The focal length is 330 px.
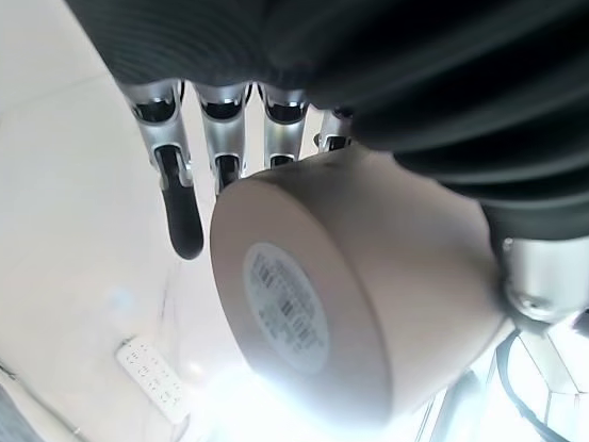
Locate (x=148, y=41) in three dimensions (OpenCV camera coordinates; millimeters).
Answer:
(-33, -40, 76)

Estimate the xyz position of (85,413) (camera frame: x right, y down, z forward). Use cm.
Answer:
(-41.9, 38.6, 61.1)

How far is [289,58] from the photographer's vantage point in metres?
0.066

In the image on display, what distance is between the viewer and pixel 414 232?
8.2 cm

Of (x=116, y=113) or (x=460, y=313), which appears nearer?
(x=460, y=313)

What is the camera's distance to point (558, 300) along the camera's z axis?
7.6 cm

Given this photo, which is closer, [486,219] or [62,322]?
[486,219]

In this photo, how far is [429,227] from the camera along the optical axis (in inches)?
3.27

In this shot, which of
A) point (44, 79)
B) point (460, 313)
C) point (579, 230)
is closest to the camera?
point (579, 230)

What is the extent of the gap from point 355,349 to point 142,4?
0.087m

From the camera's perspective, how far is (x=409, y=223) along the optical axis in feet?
0.270

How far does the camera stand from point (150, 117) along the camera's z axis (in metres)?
0.118

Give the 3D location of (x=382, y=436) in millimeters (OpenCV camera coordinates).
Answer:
(23, 56, 83)

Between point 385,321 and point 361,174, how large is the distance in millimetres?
38

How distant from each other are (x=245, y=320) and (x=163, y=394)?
722mm

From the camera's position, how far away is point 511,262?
7.9 centimetres

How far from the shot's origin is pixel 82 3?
71mm

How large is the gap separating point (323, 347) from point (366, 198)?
1.61 inches

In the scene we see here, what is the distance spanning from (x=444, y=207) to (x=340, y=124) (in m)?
0.070

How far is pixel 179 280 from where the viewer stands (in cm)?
80.0

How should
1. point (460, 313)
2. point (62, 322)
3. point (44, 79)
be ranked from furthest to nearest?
1. point (44, 79)
2. point (62, 322)
3. point (460, 313)

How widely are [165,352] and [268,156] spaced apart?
73.0 centimetres
